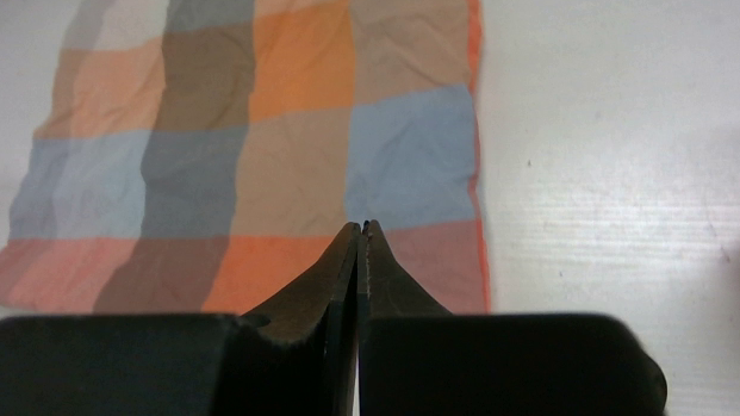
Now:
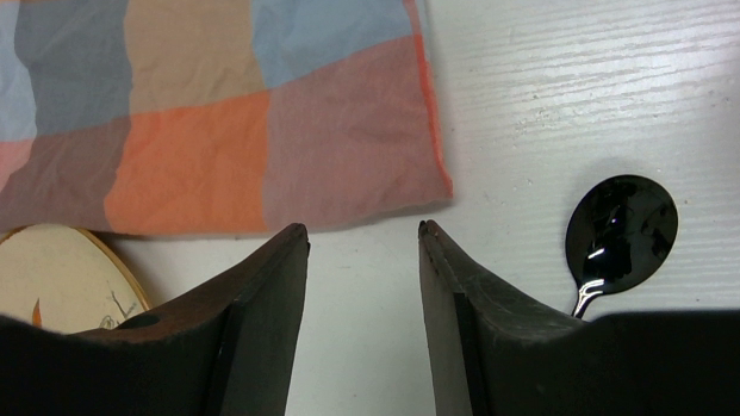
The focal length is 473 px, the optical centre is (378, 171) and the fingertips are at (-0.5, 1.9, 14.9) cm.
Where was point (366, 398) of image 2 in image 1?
out of view
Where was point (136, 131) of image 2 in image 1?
[233, 250]
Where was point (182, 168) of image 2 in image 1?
[272, 289]
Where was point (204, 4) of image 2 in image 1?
[307, 161]
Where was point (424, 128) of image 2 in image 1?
[479, 291]
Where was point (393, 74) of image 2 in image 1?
[458, 246]
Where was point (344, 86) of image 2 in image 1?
[417, 247]
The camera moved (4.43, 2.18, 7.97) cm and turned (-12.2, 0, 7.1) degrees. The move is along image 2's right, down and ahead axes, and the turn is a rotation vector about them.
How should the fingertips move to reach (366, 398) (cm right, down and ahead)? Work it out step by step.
Match in image 1: out of view, so can't triangulate
Depth ≈ 24.0 cm
Right of the camera = (x - centre x) * depth / focal length = (366 - 378) * 24.0 / 473 = -0.6 cm
Down from the camera = (y - centre y) * depth / focal length = (398 - 171) * 24.0 / 473 = 11.5 cm
From the fingertips = (right, down, depth) - fingertips = (-0.6, 11.5, 24.0) - (-0.5, 1.9, 14.9) = (-0.1, 9.6, 9.1) cm
Between the fingers? no
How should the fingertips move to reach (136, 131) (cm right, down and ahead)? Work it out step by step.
Match in image 1: (233, 250)
Lens distortion: small
Without the rotation = (233, 250) rotated by (12.2, 0, -7.1) degrees = (240, 166)
Parallax in x = 240 - 136 = 104 px
Pixels from centre = 240 - 378 = -138 px
Depth = (focal length * move right - pixels from centre * move ahead) / parallax = (473 * 4.43 - (-138) * 7.97) / 104 = (2095.39 - (-1099.86)) / 104 = 3195.25 / 104 = 30.7 cm
Right of the camera = (x - centre x) * depth / focal length = (136 - 378) * 30.7 / 473 = -15.7 cm
Down from the camera = (y - centre y) * depth / focal length = (131 - 171) * 30.7 / 473 = -2.6 cm
From the fingertips = (right, down, depth) - fingertips = (-15.7, -2.6, 30.7) - (-0.5, 1.9, 14.9) = (-15.2, -4.5, 15.8) cm
Between the fingers? no
